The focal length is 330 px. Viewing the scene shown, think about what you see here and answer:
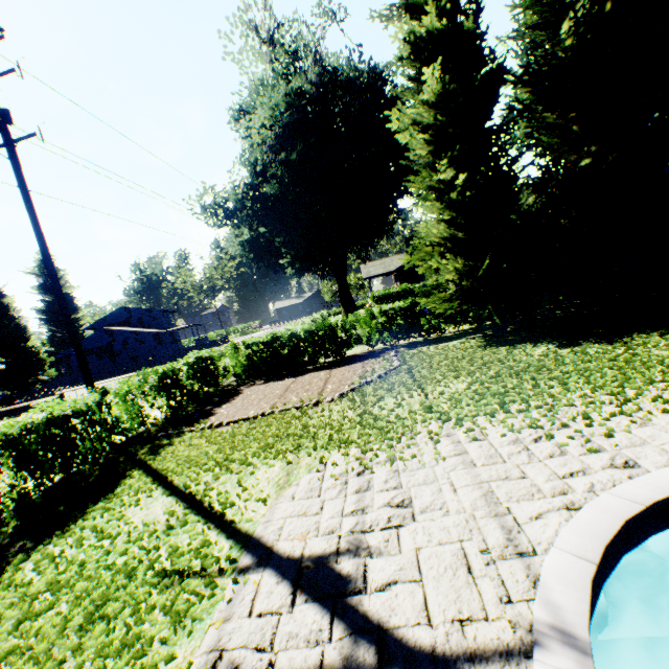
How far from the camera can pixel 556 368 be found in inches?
272

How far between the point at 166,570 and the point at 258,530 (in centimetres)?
107

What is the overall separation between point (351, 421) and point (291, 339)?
7855 mm

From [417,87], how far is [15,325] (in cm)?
5271

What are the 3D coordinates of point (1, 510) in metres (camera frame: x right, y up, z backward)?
(-5.80, -3.07, -5.83)

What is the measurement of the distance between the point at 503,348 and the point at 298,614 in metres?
8.59

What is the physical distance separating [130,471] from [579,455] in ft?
27.0

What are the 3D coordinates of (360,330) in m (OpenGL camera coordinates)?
(1.08, 0.15, -14.09)

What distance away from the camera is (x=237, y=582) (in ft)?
11.2

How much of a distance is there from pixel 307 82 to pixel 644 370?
26405 mm

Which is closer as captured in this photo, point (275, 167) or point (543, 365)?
point (543, 365)

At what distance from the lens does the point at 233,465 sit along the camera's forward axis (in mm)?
6207

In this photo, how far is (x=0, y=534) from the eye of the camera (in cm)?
596

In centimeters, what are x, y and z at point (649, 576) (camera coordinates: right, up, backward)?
(299, -230, -318)

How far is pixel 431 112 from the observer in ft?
33.1

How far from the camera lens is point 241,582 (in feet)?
11.2

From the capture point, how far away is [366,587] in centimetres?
299

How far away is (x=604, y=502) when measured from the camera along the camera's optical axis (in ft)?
10.5

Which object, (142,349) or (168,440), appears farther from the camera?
(142,349)

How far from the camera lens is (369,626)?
2635mm

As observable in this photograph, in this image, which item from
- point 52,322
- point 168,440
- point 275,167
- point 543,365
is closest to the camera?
point 543,365

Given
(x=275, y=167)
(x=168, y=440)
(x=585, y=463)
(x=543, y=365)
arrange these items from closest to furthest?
(x=585, y=463) < (x=543, y=365) < (x=168, y=440) < (x=275, y=167)

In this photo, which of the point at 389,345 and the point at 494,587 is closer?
the point at 494,587
